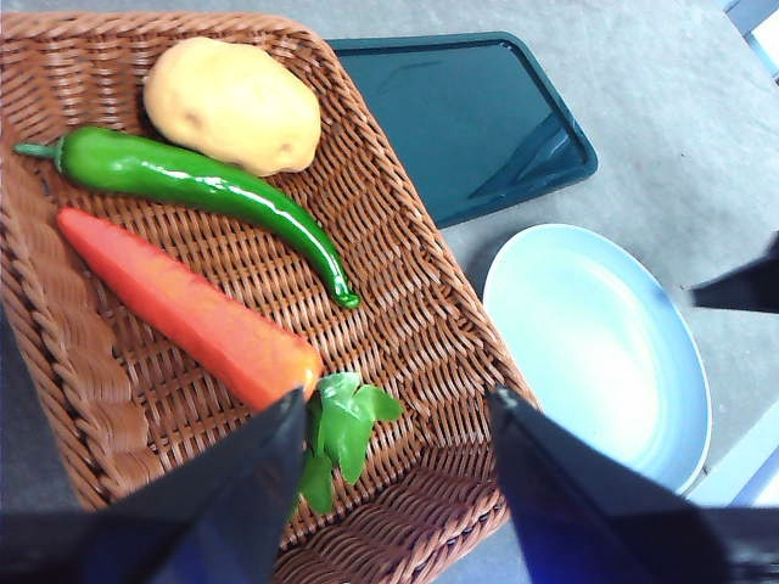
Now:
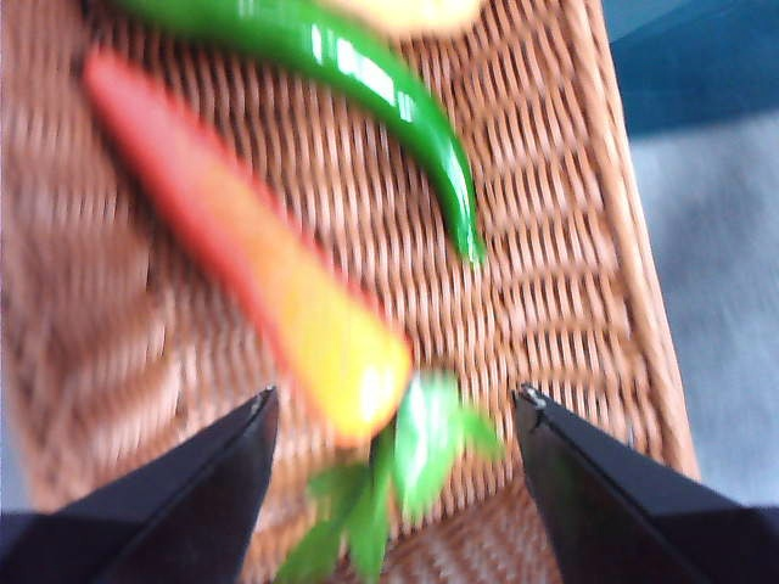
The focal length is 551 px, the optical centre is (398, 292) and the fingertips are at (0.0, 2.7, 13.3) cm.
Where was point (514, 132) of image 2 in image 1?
[356, 220]
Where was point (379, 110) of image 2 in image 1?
[265, 220]
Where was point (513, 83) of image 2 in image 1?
[347, 192]
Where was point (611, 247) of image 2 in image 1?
[436, 271]
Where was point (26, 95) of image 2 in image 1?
[30, 232]
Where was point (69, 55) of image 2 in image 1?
[46, 214]
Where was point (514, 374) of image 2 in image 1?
[402, 379]
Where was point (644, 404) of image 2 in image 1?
[485, 359]
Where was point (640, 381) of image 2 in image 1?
[479, 344]
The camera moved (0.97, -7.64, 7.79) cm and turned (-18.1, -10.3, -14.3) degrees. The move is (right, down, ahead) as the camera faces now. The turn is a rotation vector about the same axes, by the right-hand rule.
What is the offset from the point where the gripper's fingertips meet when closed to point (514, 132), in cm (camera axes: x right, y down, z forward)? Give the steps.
In image 1: (356, 220)
Lens distortion: small
Corrected for the turn = (356, 220) rotated by (18.1, 10.3, 14.3) degrees = (501, 33)
Shift in y = 33 − 132 = -99 px
Pixels from centre = 33 − 292 = -259 px
Depth = (focal length × move down − pixels from centre × move ahead) / shift = (551 × (-7.64) − (-259) × 7.79) / (-99) = (-4209.64 − (-2017.61)) / (-99) = -2192.03 / (-99) = 22.1 cm
Right of the camera = (x − centre x) × depth / focal length = (514 − 398) × 22.1 / 551 = 4.7 cm
Down from the camera = (y − centre y) × depth / focal length = (132 − 292) × 22.1 / 551 = -6.4 cm
Offset = (right, down, depth) − fingertips = (4.7, -6.4, 22.1) − (0.0, 2.7, 13.3) = (4.7, -9.1, 8.8) cm
Would the fingertips close on that exact spot? no
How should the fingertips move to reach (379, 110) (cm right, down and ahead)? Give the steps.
In image 1: (265, 220)
Lens distortion: small
Corrected for the turn = (265, 220) rotated by (18.1, 10.3, 14.3) degrees = (404, 13)
Shift in y = 13 − 110 = -97 px
Pixels from centre = 13 − 292 = -279 px
Depth = (focal length × move down − pixels from centre × move ahead) / shift = (551 × (-7.64) − (-279) × 7.79) / (-97) = (-4209.64 − (-2173.41)) / (-97) = -2036.23 / (-97) = 21.0 cm
Right of the camera = (x − centre x) × depth / focal length = (379 − 398) × 21.0 / 551 = -0.7 cm
Down from the camera = (y − centre y) × depth / focal length = (110 − 292) × 21.0 / 551 = -6.9 cm
Offset = (right, down, depth) − fingertips = (-0.7, -6.9, 21.0) − (0.0, 2.7, 13.3) = (-0.7, -9.6, 7.7) cm
Would the fingertips close on that exact spot? no
